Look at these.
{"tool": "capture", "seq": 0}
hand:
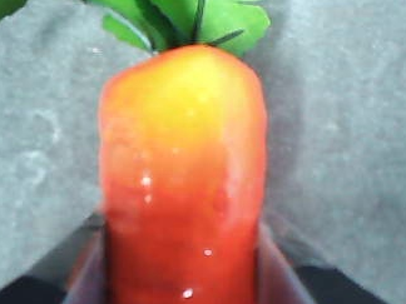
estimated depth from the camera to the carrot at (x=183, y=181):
11.2cm
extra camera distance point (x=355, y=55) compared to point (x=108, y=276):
3.3cm
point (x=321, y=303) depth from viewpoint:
9.4cm
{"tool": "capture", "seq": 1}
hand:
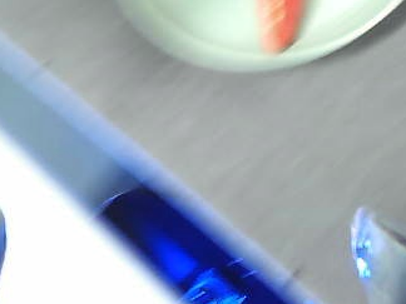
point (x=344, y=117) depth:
33.1cm
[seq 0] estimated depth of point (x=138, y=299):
11.5cm
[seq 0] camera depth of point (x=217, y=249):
11.4cm
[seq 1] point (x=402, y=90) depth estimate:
32.5cm
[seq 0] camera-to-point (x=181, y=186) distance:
11.2cm
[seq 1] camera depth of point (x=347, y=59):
33.6cm
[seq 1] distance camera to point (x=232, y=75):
35.3cm
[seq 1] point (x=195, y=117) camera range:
35.4cm
